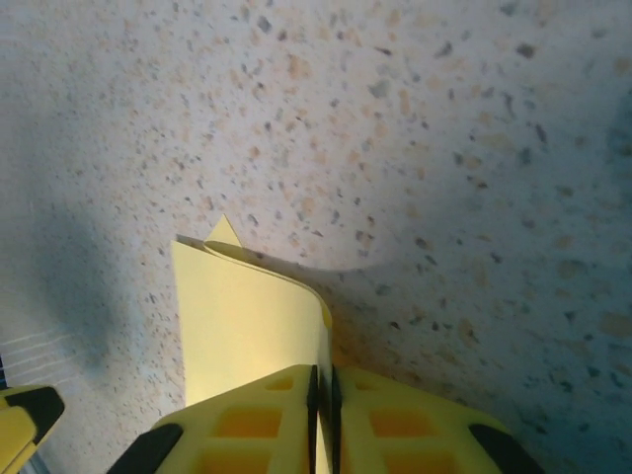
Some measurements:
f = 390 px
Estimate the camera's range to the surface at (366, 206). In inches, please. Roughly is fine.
3 in.
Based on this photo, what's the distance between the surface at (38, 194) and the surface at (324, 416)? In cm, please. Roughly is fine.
28 cm
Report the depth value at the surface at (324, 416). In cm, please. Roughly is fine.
The surface at (324, 416) sits about 9 cm away.
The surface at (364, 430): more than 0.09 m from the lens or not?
No.
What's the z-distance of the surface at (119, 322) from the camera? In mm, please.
About 204 mm from the camera.
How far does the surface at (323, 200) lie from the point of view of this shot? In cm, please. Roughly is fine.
Around 10 cm.
